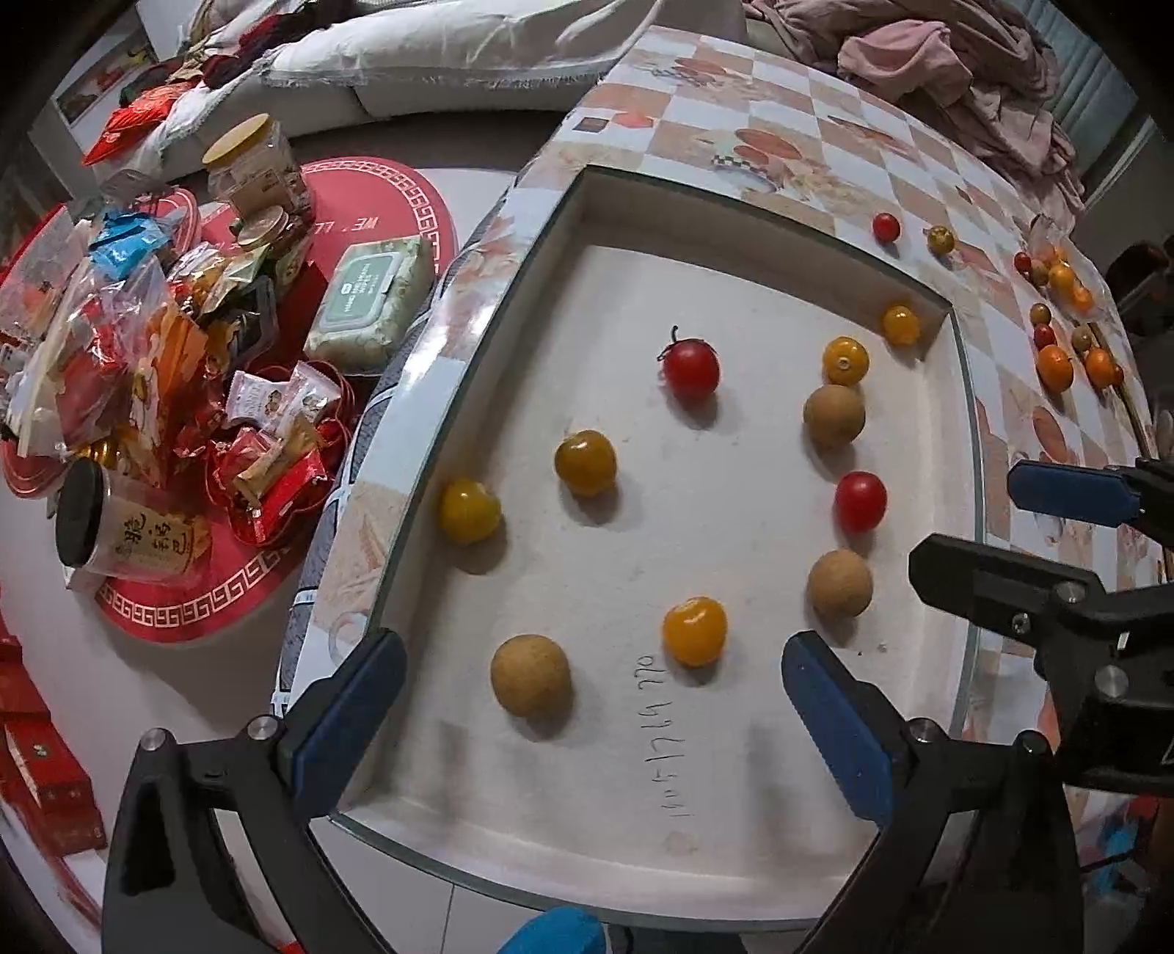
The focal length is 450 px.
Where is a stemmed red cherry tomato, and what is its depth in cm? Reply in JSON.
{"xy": [690, 359], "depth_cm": 16.1}
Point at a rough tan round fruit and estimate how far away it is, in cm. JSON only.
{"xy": [527, 671], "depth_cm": 12.5}
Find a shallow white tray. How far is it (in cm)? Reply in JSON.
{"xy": [682, 800], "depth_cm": 13.4}
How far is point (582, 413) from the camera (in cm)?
17.5
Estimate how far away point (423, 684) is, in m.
0.145
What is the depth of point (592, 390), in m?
0.177
